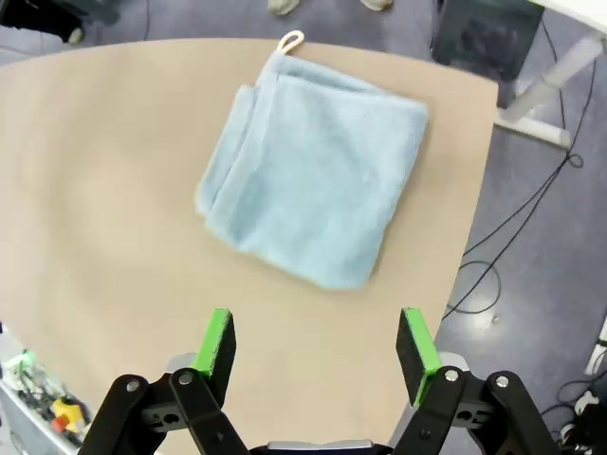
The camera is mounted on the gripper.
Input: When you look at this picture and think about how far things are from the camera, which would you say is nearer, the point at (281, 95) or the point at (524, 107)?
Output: the point at (281, 95)
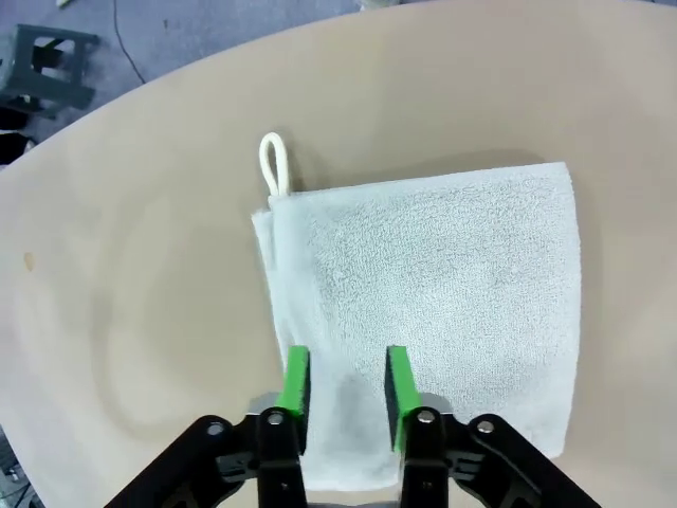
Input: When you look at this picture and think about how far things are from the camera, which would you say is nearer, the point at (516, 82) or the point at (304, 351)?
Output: the point at (304, 351)
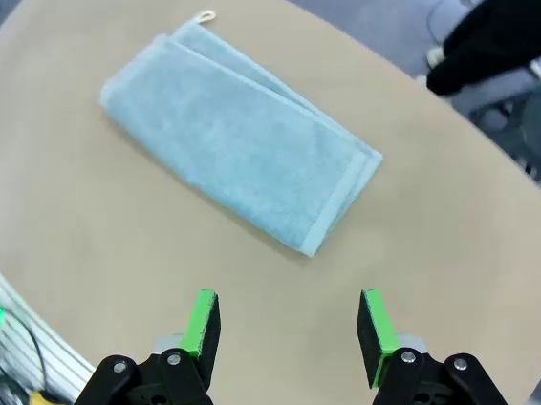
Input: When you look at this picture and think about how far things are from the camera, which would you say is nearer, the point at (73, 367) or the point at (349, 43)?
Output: the point at (349, 43)
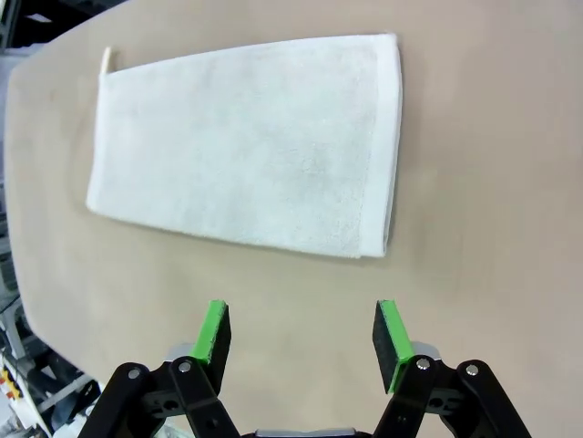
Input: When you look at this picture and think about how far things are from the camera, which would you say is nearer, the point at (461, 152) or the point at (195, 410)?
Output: the point at (195, 410)
